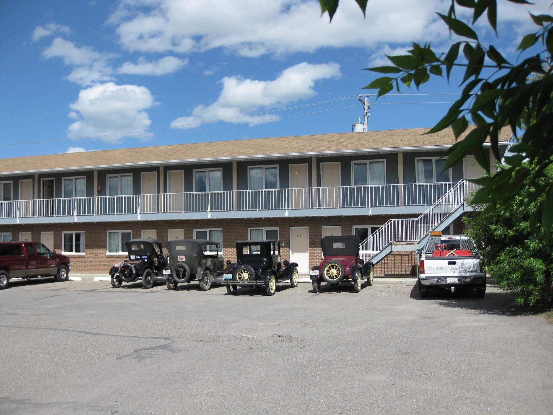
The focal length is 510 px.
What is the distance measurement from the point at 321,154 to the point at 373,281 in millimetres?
6383

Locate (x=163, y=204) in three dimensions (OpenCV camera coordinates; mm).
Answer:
(-5685, -153, 25922)

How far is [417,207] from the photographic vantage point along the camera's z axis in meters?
21.8

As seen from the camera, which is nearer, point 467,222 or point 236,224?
point 467,222

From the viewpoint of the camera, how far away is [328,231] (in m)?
24.0

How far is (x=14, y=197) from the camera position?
96.7ft

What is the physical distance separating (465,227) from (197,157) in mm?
12960

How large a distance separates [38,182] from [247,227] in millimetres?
12935

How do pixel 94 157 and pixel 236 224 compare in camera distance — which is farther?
pixel 94 157

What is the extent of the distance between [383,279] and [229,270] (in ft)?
24.1

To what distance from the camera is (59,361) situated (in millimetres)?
7648

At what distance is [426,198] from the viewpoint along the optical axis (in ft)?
73.1

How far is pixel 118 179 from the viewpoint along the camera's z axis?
27.8 m

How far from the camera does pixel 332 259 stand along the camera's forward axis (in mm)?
17594

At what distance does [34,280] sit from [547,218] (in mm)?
25530

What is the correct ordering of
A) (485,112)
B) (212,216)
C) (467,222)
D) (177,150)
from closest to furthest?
(485,112) → (467,222) → (212,216) → (177,150)

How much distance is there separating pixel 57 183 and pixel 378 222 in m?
18.0

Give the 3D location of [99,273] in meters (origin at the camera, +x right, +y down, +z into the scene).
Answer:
(-9.26, 3.45, 26.95)

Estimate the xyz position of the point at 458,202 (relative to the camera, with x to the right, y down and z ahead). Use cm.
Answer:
(731, -21, 2062)

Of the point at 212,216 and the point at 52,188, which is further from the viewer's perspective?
the point at 52,188

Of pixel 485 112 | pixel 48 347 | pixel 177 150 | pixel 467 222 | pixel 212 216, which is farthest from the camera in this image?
pixel 177 150

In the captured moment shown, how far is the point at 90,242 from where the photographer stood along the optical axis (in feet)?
89.4

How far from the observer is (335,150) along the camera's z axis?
23219 mm
